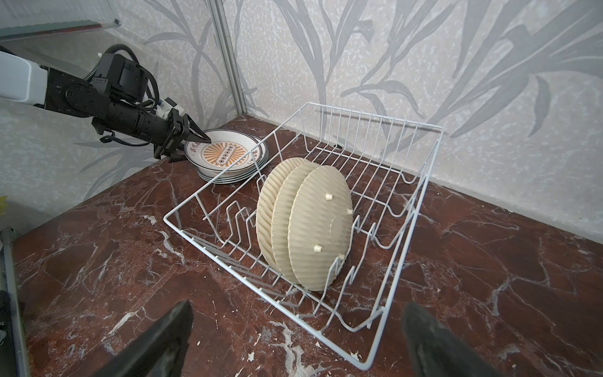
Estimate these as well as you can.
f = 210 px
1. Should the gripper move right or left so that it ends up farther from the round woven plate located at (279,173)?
right
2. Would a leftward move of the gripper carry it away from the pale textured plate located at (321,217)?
yes
